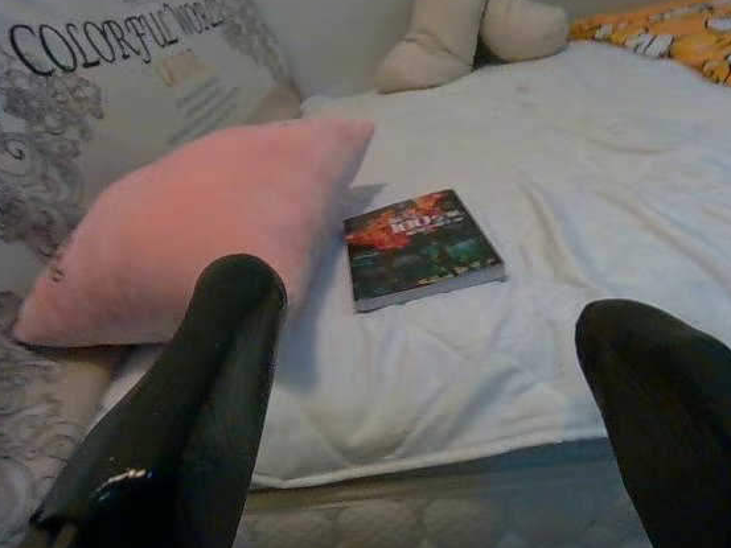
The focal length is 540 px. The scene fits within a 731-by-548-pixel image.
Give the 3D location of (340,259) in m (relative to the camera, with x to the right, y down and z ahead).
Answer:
(-0.026, -0.015, 0.573)

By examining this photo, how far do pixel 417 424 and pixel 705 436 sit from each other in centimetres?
35.0

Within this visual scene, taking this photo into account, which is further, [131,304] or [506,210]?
[506,210]

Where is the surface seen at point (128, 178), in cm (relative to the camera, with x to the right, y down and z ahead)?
(-22.8, -9.2, 52.7)

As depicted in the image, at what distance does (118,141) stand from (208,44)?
444 millimetres

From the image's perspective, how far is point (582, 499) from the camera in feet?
1.308

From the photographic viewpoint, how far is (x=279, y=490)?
1.374 feet

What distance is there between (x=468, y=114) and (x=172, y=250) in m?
0.691

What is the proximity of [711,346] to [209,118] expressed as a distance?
97.8 cm

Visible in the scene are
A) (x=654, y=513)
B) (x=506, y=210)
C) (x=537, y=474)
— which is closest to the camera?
(x=654, y=513)

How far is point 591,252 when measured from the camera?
478 mm

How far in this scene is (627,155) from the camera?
0.644m

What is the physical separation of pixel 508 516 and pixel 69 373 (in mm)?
378

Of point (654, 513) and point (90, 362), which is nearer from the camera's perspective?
point (654, 513)

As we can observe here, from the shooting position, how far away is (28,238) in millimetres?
526

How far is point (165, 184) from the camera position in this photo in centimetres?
49.5

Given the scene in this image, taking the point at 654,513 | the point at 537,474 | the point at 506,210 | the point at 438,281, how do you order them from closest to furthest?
the point at 654,513 → the point at 537,474 → the point at 438,281 → the point at 506,210

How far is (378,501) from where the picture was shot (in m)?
0.415

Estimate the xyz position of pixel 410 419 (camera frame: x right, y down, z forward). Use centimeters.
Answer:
(3.4, 10.9, 40.5)

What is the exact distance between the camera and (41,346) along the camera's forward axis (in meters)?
0.469

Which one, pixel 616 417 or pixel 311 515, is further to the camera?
pixel 311 515

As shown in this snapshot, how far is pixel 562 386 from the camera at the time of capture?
387 millimetres

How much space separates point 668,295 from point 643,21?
1.085 metres
